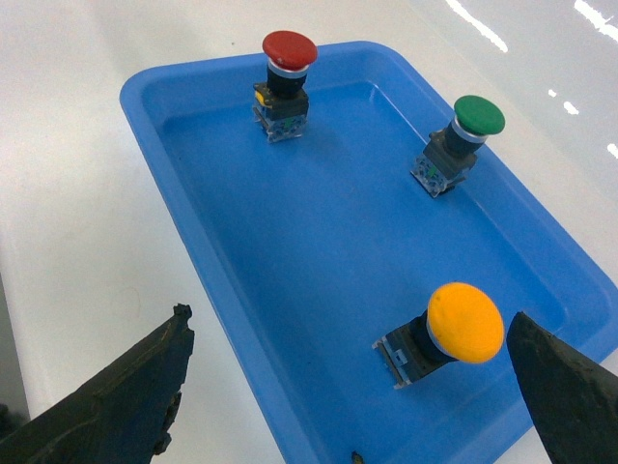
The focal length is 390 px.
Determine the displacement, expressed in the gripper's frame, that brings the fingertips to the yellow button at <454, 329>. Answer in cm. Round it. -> 5 right, 5 down, 5 forward
